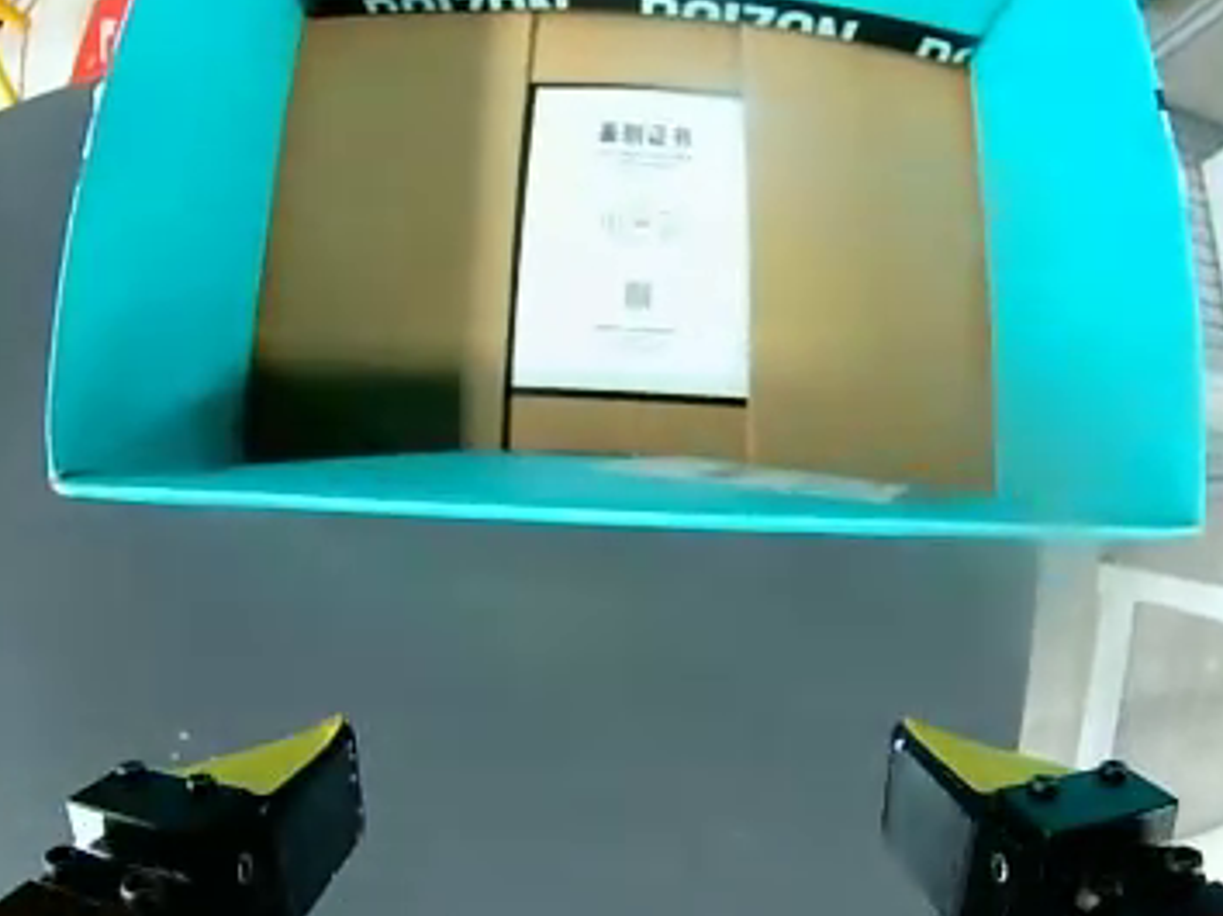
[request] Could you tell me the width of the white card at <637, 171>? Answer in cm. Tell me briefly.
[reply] The width across the white card at <637, 171> works out to 11.4cm.
